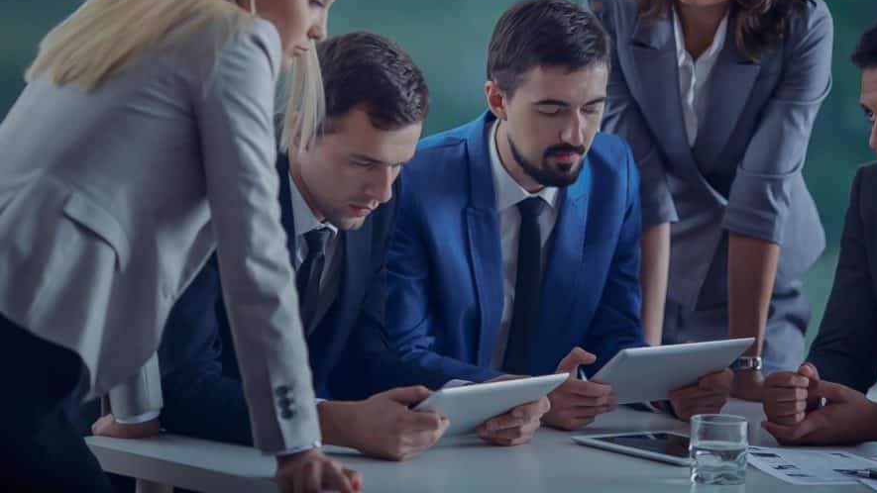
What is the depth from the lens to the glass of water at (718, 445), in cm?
262.4
